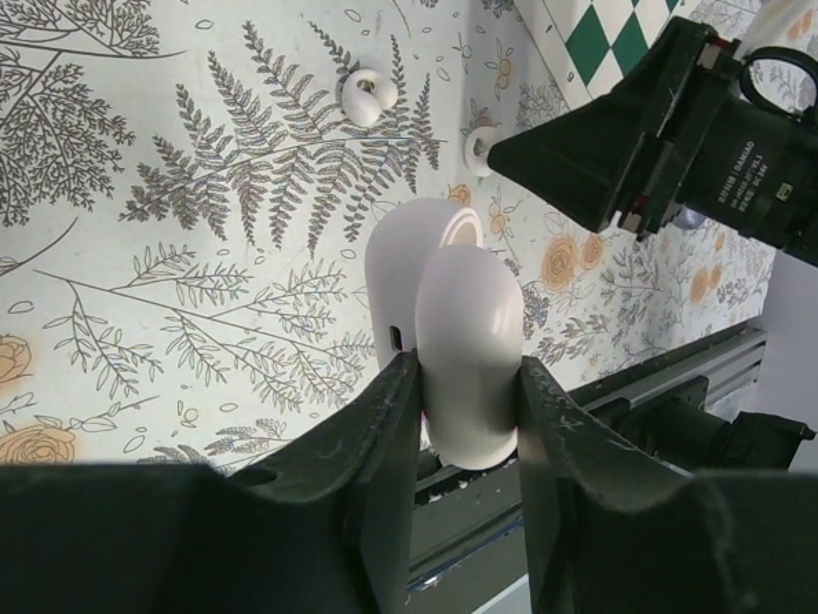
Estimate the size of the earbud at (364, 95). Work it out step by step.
Actual size ≈ 2.0 cm
Endpoints: (348, 79), (381, 112)
Apparent size = √((381 − 348)² + (112 − 79)²) = 47 px
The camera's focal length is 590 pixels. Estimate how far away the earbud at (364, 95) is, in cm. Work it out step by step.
Depth = focal length × actual size / apparent size = 590 × 2.0 / 47 = 25.1 cm
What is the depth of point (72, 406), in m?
0.219
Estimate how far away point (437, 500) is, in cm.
38.9
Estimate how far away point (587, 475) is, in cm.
7.4
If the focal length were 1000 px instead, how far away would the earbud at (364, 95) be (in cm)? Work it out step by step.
Depth = focal length × actual size / apparent size = 1000 × 2.0 / 47 = 42.6 cm
